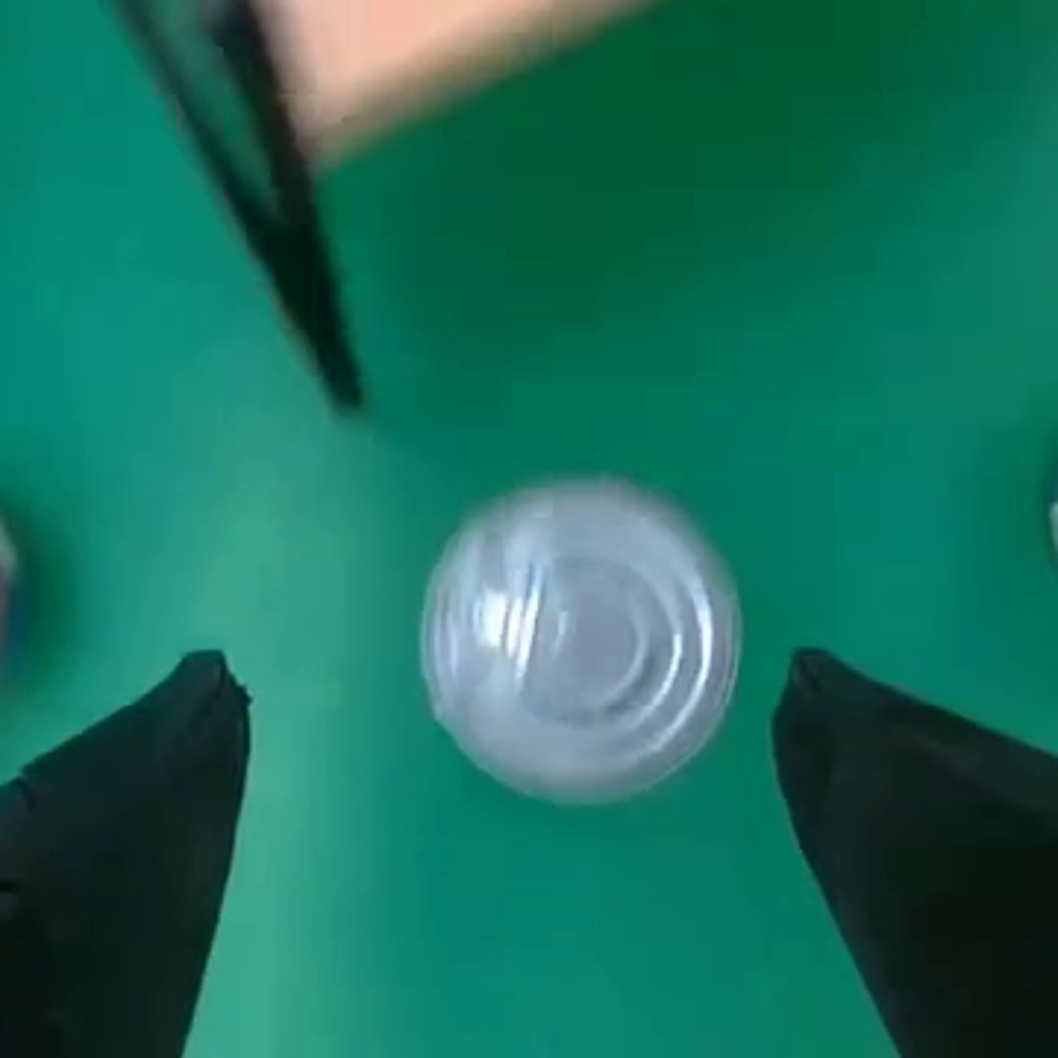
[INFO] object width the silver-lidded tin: 86 mm.
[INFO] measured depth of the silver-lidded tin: 258 mm.
